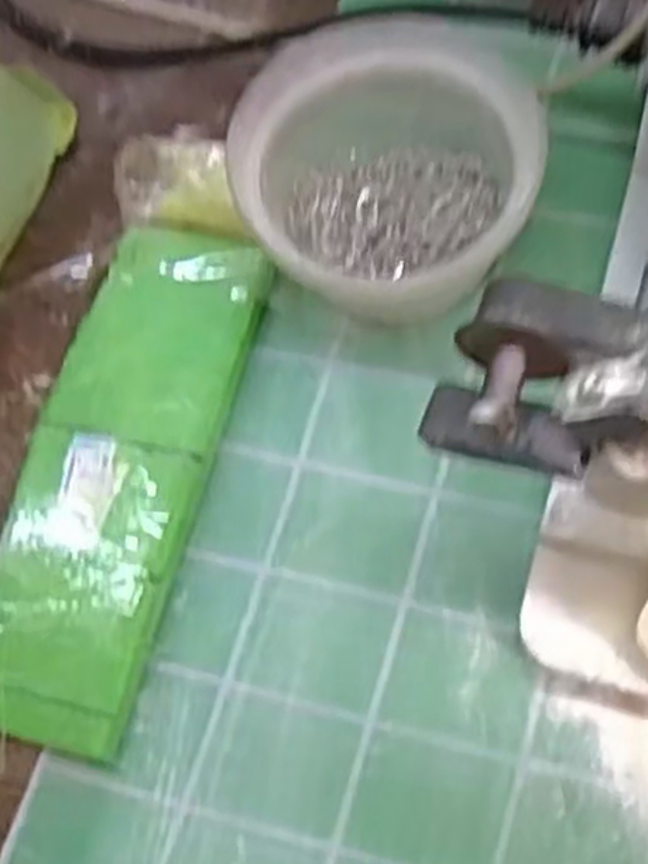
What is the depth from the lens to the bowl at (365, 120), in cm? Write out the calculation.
Opposite edges: (225, 164), (546, 164)
Actual size across the line of sight ≈ 10.9 cm
Apparent size = 546 - 225 = 321 px
Focal length ≈ 1000 px
Distance from the camera = focal length · actual size / apparent size = 1000 · 10.9 / 321 = 34.0 cm
